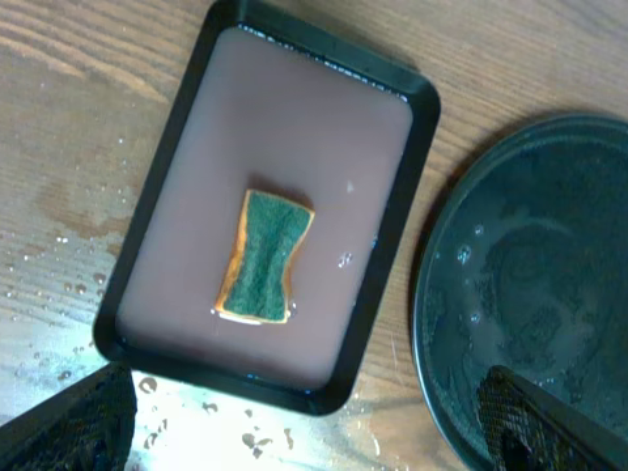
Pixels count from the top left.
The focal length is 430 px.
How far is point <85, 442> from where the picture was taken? ~7.6 cm
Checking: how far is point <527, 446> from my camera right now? ~7.8 cm
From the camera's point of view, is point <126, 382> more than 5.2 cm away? yep
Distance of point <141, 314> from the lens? ~31.4 cm
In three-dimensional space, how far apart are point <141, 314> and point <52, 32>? ~21.5 cm
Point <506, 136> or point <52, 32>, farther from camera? point <506, 136>
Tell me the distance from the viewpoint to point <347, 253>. ~35.2 cm
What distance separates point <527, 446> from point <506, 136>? ~34.7 cm
